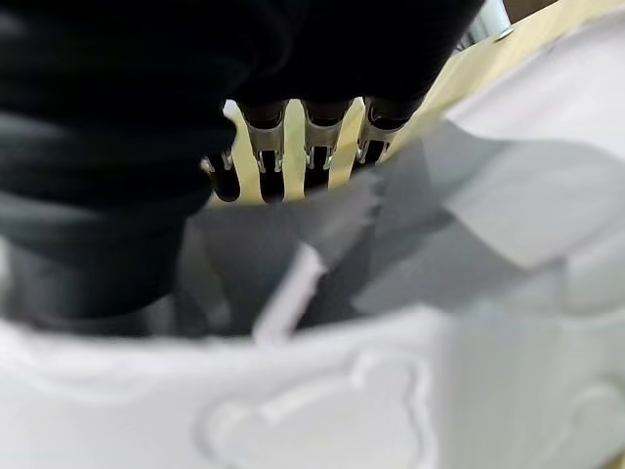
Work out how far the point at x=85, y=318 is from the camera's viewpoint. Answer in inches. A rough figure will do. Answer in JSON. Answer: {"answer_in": 3}
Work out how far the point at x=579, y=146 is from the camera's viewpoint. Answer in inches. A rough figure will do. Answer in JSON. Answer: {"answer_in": 5}
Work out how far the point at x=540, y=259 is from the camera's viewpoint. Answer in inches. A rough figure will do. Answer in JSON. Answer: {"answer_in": 4}
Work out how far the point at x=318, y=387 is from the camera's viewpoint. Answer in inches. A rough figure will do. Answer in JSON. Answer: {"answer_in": 3}
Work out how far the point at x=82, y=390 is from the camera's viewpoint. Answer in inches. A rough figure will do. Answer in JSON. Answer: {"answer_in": 3}
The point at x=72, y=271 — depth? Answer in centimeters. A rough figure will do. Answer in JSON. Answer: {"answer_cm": 6}
